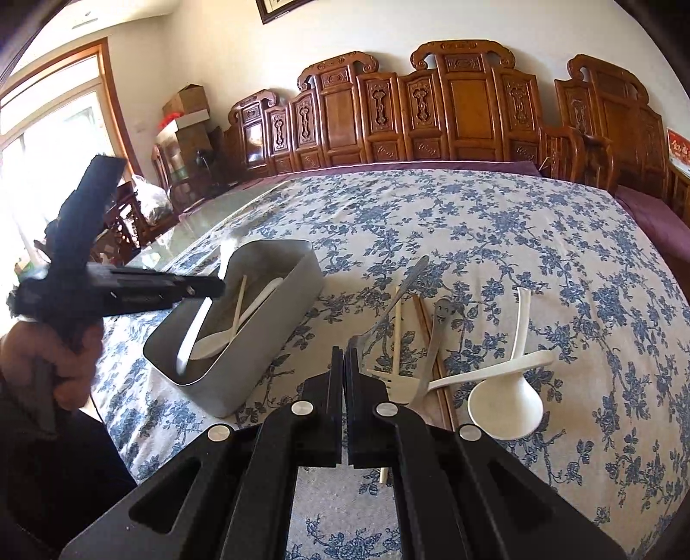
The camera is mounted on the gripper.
Depth estimate for pixel <371, 92>, please. 109.5 cm
Depth estimate for pixel <426, 396>, please. 17.8 cm
Depth estimate for pixel <380, 206>, please. 47.0 cm
Depth estimate for pixel <407, 432>, please. 6.7 cm
